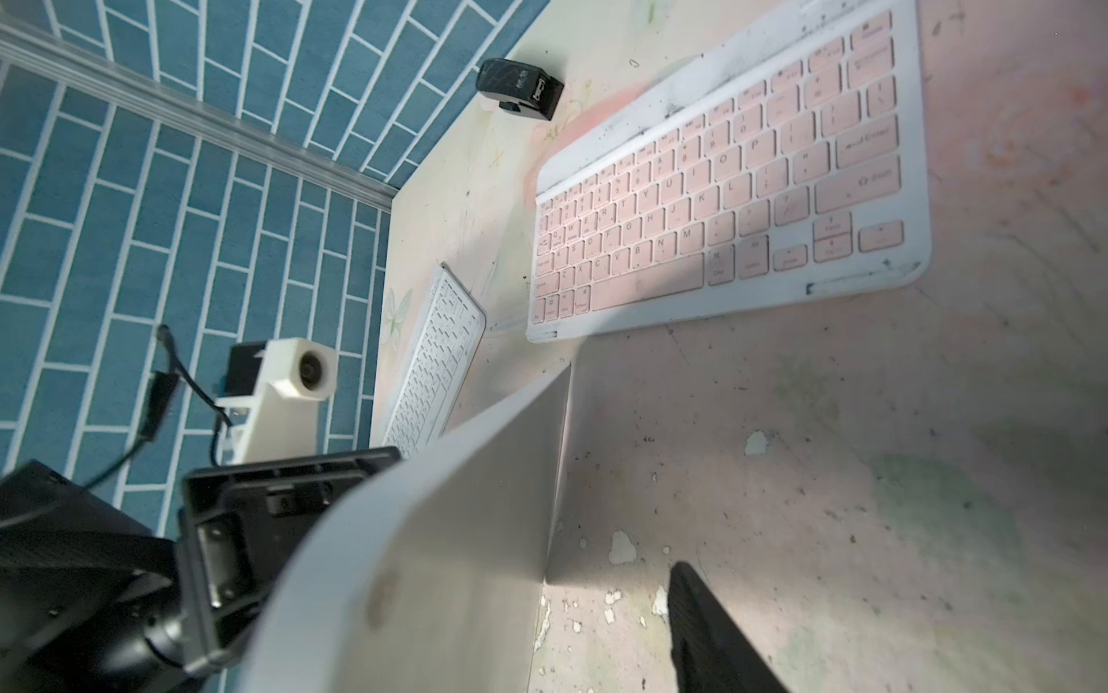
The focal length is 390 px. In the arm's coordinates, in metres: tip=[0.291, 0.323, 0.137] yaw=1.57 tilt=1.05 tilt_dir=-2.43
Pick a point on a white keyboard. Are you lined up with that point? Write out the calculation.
White keyboard: pixel (744, 193)
Where the gripper would land, going straight down: (769, 530)
Gap right in the image: about 0.009 m, after correcting for the viewing angle (in raw pixels, the point is left of the landing spot)
Gap up in the image: about 0.154 m
Image right, in the arm's axes = (cos(yaw), sin(yaw)) = (cos(1.57), sin(1.57)) = (0.001, 1.000)
Image up, in the arm's axes = (-sin(yaw), cos(yaw)) = (-1.000, 0.001)
Move = gap right * image right + gap up * image up = 0.009 * (0.001, 1.000) + 0.154 * (-1.000, 0.001) = (-0.154, 0.009) m
New position = tip + move = (0.291, 0.323) + (-0.154, 0.009) = (0.137, 0.332) m
Distance to move = sqrt((-0.154)^2 + 0.009^2) = 0.154 m
Lined up (within 0.02 m)? 0.154 >= 0.02, so no
